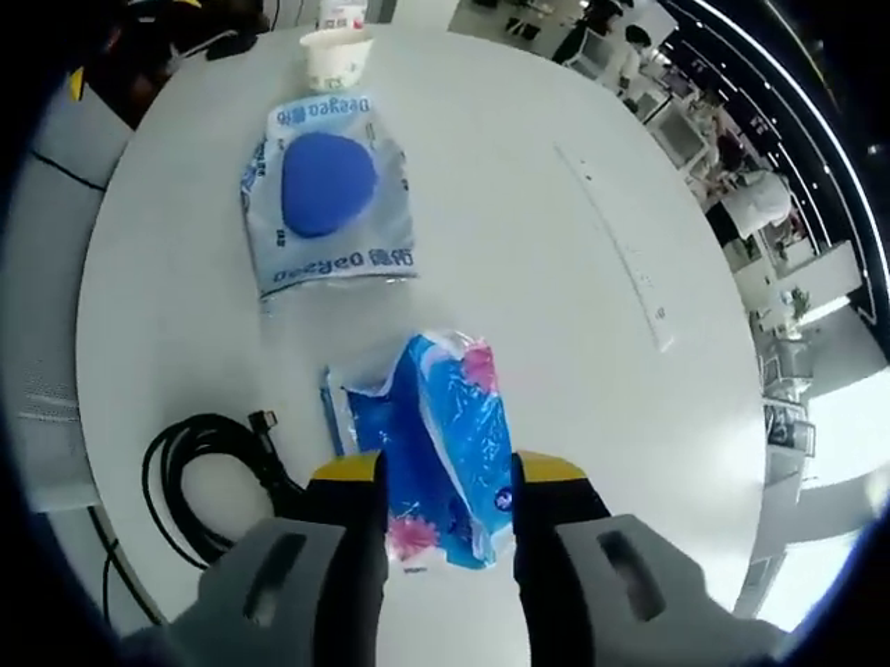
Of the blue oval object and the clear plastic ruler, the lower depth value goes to the blue oval object.
